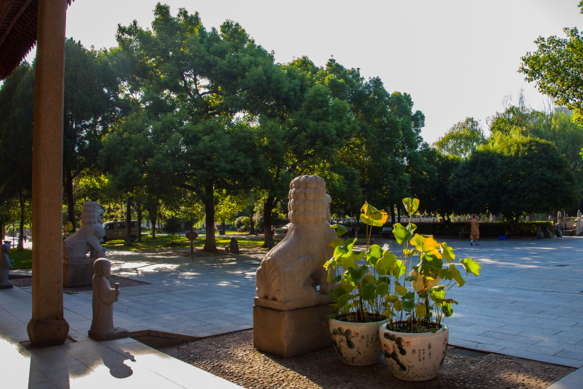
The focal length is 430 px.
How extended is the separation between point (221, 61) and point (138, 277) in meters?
10.0

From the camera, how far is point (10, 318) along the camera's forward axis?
21.6ft

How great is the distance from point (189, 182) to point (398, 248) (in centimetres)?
1021

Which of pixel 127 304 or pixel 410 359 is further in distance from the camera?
pixel 127 304

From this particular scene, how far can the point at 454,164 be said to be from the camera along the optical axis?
3200 centimetres

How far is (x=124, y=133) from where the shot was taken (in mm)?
17241

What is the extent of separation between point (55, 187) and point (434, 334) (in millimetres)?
4307

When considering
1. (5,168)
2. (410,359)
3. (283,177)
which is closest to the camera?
(410,359)

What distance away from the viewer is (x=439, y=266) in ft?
12.6

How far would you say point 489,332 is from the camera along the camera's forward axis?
5.63m

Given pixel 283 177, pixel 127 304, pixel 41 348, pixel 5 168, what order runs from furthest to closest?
pixel 5 168, pixel 283 177, pixel 127 304, pixel 41 348

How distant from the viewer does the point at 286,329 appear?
4.67m

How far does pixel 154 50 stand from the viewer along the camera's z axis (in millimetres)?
18893

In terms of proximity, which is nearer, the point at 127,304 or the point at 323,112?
the point at 127,304

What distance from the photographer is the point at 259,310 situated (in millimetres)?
4965

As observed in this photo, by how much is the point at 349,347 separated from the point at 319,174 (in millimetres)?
15625

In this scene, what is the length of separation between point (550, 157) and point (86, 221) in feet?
85.1

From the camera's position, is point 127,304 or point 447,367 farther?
point 127,304

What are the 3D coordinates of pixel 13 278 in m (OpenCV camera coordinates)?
(-7.16, 2.15, 11.38)

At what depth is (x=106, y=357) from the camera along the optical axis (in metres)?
4.56

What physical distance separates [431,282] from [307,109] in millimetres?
14985

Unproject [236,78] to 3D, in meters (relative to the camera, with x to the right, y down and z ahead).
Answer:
(-2.42, -5.10, 18.72)

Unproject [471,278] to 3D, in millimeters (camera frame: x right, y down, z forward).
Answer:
(4474, 2087, 10590)
